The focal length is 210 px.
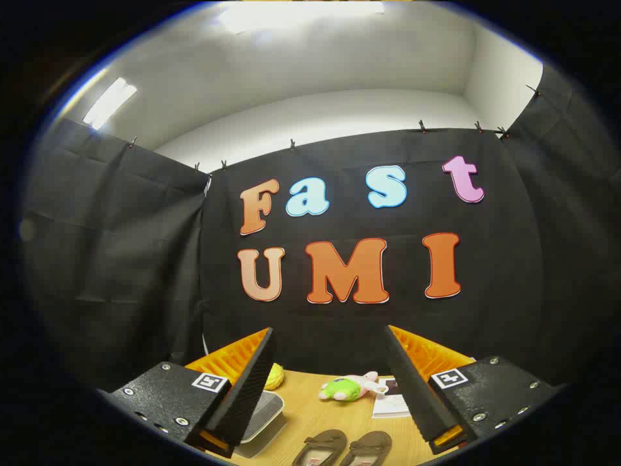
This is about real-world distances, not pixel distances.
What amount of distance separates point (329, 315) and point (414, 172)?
2.786 feet

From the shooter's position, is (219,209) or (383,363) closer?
(383,363)

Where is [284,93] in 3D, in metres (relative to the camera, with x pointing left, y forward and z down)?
(0.319, 1.771, -1.694)

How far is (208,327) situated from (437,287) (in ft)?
4.016

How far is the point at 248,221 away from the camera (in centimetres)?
115.2

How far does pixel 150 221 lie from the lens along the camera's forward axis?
100.1cm

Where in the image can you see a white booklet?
[391,404]

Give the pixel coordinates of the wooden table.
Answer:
[310,414]

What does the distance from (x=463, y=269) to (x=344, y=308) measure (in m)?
0.534

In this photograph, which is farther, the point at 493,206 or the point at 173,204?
the point at 173,204

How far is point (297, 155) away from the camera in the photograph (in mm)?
1191

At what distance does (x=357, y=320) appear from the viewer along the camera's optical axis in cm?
78.3

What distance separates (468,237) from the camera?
71.5cm

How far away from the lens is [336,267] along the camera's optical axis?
0.885 m

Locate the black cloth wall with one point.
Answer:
(123, 259)

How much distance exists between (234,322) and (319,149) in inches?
46.98

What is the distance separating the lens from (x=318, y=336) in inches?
32.13

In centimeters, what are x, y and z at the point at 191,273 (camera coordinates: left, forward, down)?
(70.8, 109.6, 26.3)

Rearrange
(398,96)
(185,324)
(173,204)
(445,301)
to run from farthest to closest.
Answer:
(398,96) > (173,204) > (185,324) > (445,301)

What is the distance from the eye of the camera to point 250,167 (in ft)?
4.301

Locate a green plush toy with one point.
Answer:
(341, 389)
